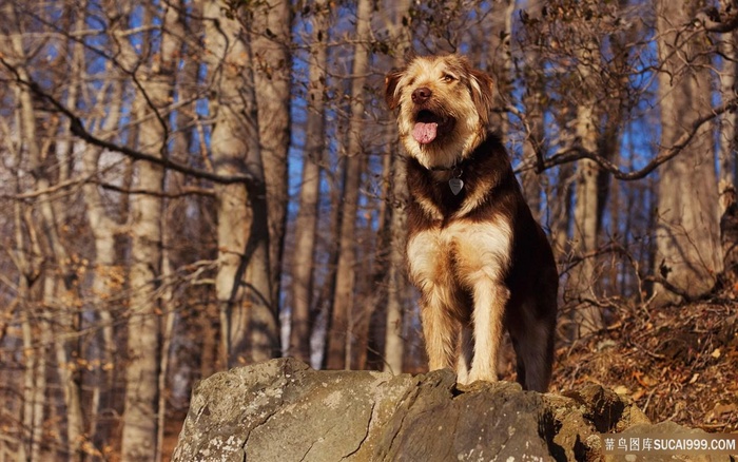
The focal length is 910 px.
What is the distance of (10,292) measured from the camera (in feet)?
73.4

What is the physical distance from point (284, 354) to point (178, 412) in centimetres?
1407

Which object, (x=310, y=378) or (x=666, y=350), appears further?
(x=666, y=350)

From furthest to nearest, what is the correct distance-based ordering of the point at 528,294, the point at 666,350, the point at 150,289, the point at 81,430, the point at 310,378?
the point at 81,430
the point at 150,289
the point at 666,350
the point at 528,294
the point at 310,378

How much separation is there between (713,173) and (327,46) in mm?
4966

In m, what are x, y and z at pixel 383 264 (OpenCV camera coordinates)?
(0.21, 0.49, 13.38)

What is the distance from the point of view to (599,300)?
352 inches

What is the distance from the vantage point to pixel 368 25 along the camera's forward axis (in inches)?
362

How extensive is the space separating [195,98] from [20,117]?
7373 millimetres

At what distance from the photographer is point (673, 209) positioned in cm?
1069

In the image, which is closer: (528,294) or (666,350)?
(528,294)

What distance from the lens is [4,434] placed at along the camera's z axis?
62.2 feet

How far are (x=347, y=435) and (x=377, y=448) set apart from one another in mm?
308

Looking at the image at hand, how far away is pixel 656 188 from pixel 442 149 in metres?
22.7

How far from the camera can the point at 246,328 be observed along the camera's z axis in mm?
10898

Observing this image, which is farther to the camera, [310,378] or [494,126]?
[494,126]

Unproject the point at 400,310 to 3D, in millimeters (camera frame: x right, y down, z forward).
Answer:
(429, 1099, 12539)

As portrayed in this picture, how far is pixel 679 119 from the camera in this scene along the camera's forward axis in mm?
10578

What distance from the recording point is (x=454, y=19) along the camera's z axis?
8734mm

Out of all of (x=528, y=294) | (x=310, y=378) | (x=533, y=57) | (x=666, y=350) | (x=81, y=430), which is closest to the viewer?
(x=310, y=378)

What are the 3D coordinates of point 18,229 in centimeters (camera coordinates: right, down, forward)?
(-669, -3, 1734)

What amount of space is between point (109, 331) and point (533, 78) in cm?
1662

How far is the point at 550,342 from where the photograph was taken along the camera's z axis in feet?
21.1
